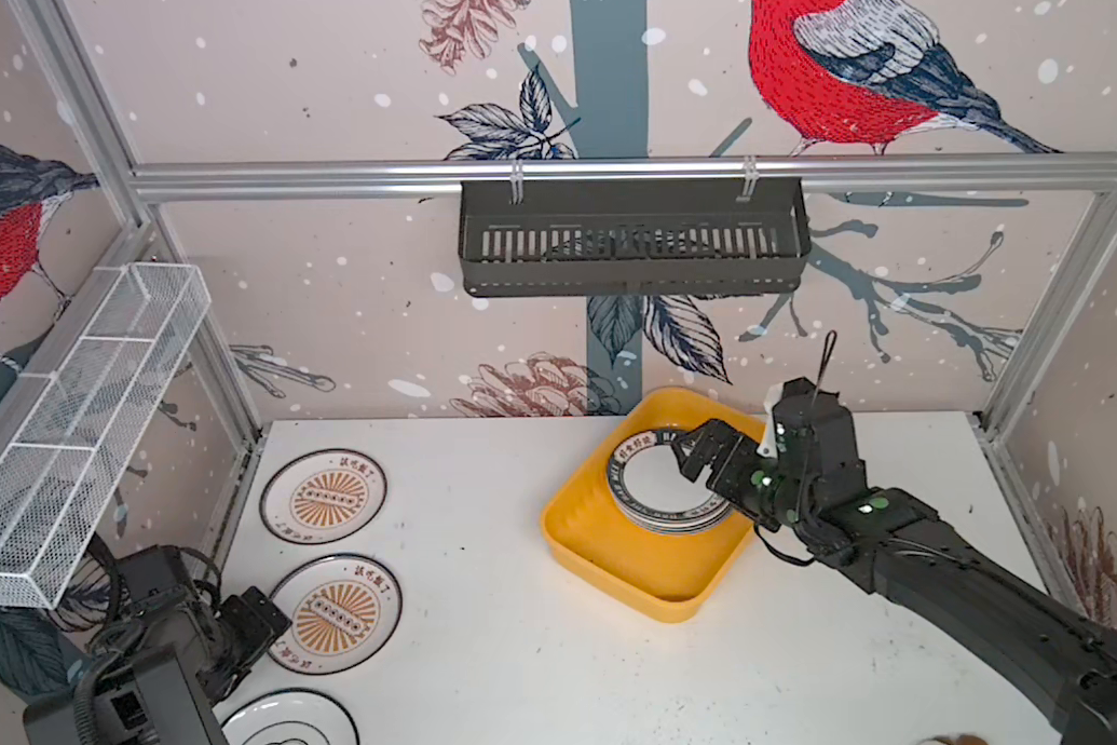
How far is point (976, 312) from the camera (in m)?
1.119
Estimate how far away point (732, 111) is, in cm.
91.8
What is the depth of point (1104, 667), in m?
0.477
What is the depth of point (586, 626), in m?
1.003
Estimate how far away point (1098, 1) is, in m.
0.832
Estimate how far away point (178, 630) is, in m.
0.645
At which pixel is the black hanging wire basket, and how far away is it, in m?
(515, 239), 0.951 m
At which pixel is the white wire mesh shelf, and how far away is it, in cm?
(73, 419), 80.8 cm
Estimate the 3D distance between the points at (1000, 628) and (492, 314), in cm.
80.7
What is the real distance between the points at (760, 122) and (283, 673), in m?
0.872
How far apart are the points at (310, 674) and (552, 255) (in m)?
0.623
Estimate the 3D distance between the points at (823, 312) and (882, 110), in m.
0.281
